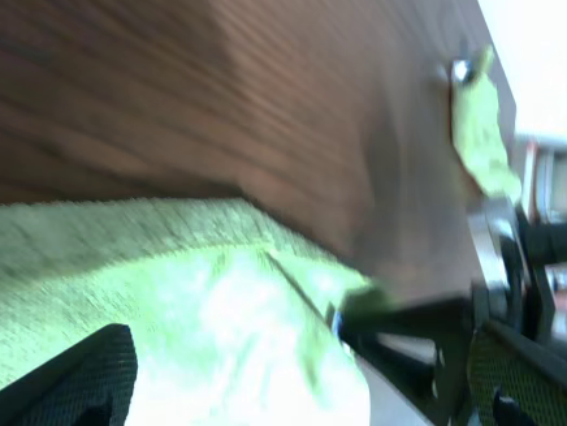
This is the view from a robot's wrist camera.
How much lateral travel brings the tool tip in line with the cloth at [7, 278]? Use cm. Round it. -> 8 cm left
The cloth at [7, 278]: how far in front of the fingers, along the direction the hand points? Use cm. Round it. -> roughly 2 cm
